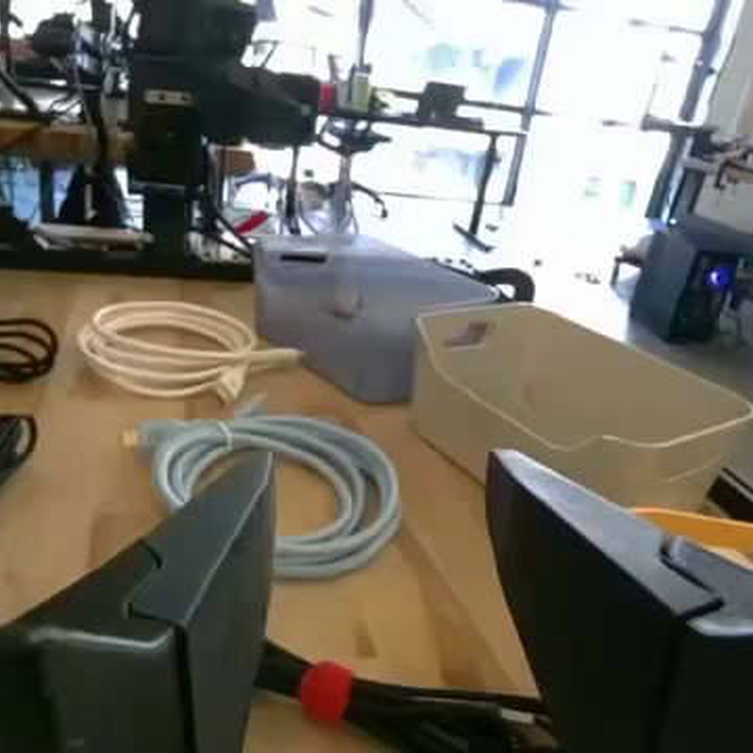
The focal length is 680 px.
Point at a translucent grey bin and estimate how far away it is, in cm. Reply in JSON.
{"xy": [314, 312], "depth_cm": 56.0}
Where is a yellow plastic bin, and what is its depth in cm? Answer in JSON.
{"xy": [536, 388], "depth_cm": 55.1}
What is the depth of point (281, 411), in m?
0.501
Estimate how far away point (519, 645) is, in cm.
32.0
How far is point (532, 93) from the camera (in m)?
4.365
